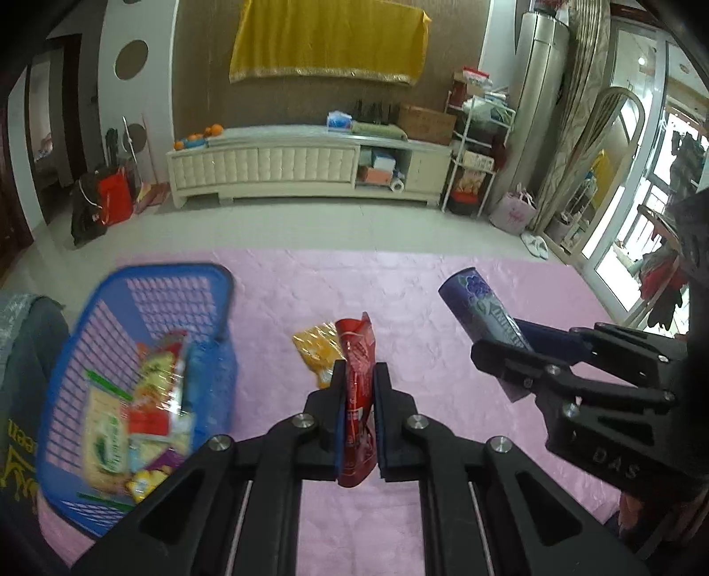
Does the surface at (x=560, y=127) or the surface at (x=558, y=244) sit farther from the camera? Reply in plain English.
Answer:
The surface at (x=558, y=244).
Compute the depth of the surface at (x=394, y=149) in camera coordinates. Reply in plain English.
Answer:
Somewhere near 1.46 metres.
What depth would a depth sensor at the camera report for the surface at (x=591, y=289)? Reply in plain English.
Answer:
1.38 metres.
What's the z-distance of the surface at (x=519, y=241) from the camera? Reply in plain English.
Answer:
Its depth is about 1.60 metres.
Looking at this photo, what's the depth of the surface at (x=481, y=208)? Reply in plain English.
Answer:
1.64 metres or so.
